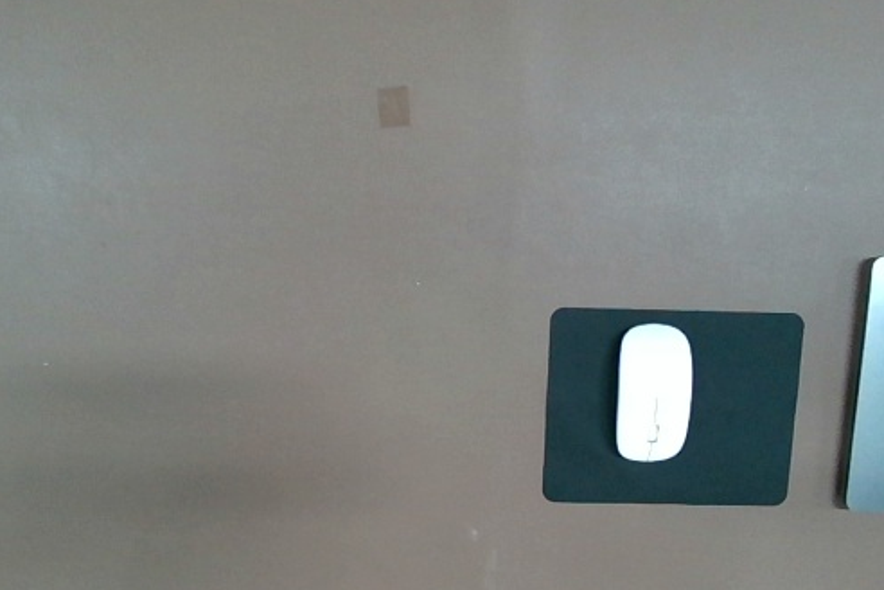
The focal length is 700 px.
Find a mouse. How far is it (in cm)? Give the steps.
Position in the image: (653, 394)
Endpoints: (654, 324), (654, 461)
Span in the image = 461 − 324 = 137 px
Physical span ≈ 11.0 cm
Distance from the camera = focal length × physical span ÷ span in the image = 700 × 11.0 ÷ 137 = 56.2 cm
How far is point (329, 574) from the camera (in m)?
0.590
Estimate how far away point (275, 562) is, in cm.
58.8
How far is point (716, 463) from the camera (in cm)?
57.8
